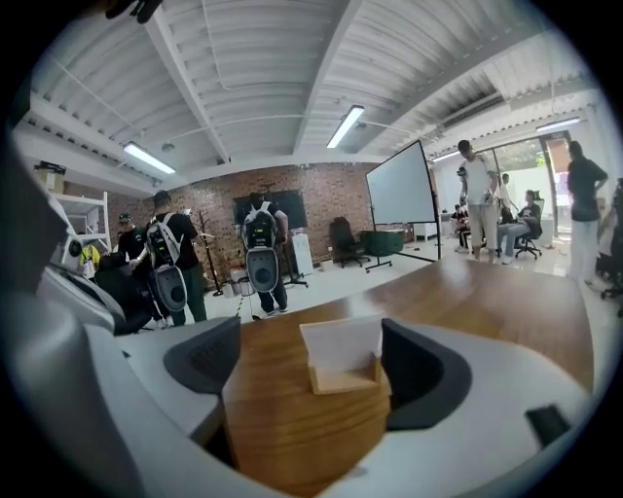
How much distance separates the camera from the spot at pixel (238,295)?
Answer: 2.53 m
Please compare the spot at pixel (396,307) and the spot at pixel (218,236) and say which is nearer to the camera.
Answer: the spot at pixel (396,307)
Say the depth of the spot at pixel (243,138).
Answer: 2.38 m
Report the depth value at the spot at pixel (426,272).
Answer: 0.49 m
I'd like the distance from the camera to the spot at pixel (367,232).
Answer: 3.20 m
What's the distance to the spot at pixel (296,149) from the camera position?
Answer: 2.92 m
